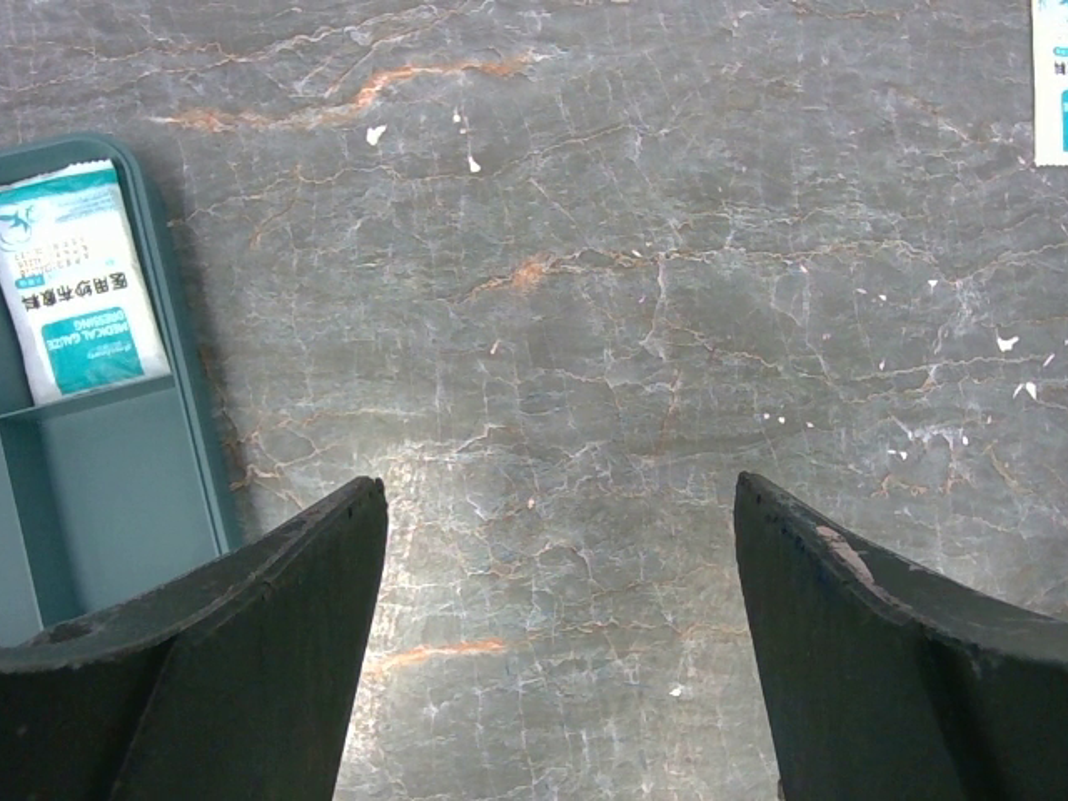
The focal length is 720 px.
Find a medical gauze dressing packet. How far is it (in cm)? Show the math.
Location: (52, 221)
Edges: (39, 175), (97, 388)
Size in pixels = √((97 − 39)² + (388 − 175)²) = 221 px
True size ≈ 9.4 cm
Distance from the camera = focal length × true size ÷ size in pixels = 720 × 9.4 ÷ 221 = 30.6 cm
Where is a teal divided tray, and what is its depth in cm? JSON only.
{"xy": [32, 509], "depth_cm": 29.6}
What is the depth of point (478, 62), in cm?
33.8
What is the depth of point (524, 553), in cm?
32.3
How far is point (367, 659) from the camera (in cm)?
31.6
